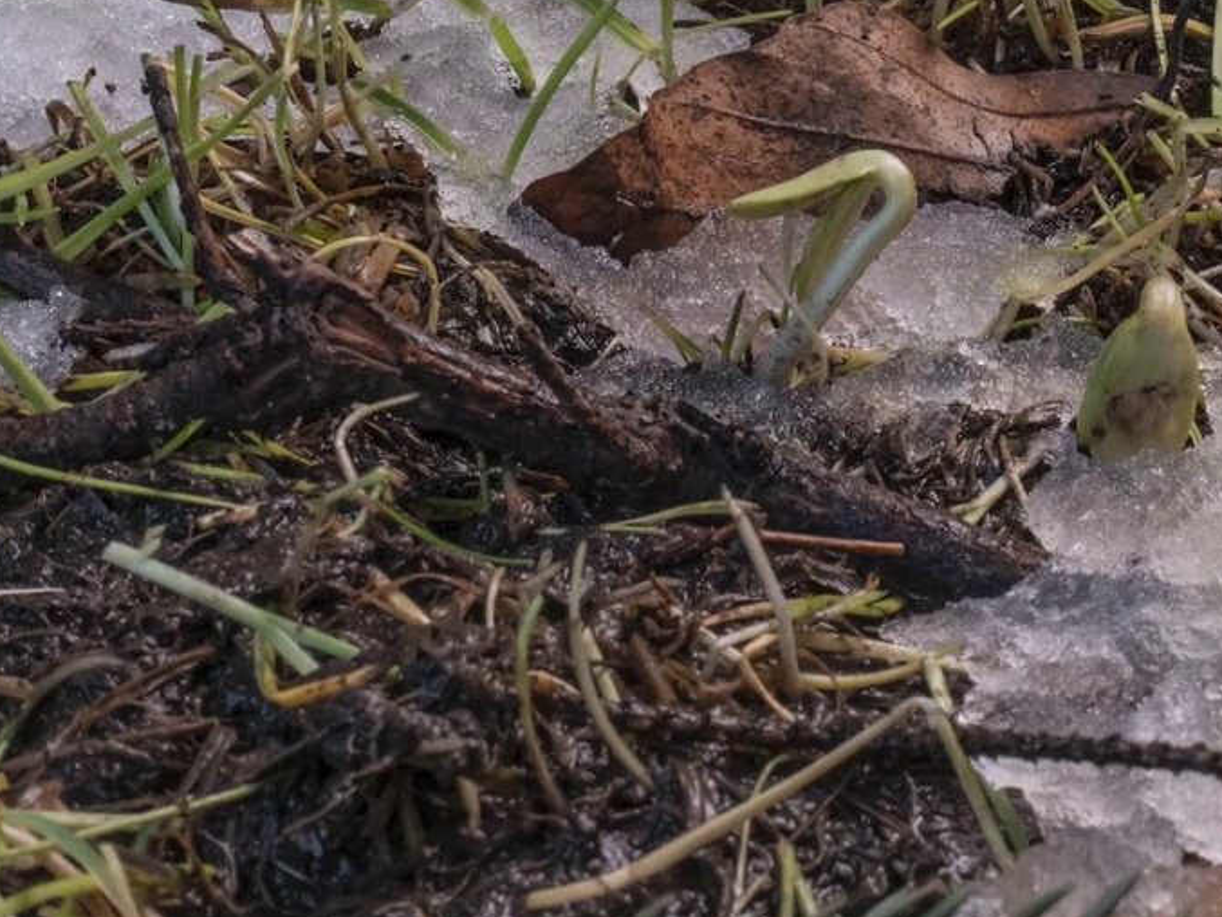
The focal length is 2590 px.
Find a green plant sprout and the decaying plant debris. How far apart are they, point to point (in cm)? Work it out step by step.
Green plant sprout: at (827, 248), depth ≈ 32.1 cm
Decaying plant debris: at (340, 365), depth ≈ 29.9 cm
Gap across the image ≈ 5.9 cm
Depth gap = 32.1 - 29.9 = 2.2 cm
Distance = sqrt(gap across the image^2 + depth gap^2) = sqrt(5.9^2 + 2.2^2) = 6.3 cm
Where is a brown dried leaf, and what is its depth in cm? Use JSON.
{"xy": [818, 125], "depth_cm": 35.6}
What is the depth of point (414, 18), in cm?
38.4
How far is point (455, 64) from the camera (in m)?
0.38
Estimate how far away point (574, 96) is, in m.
0.37
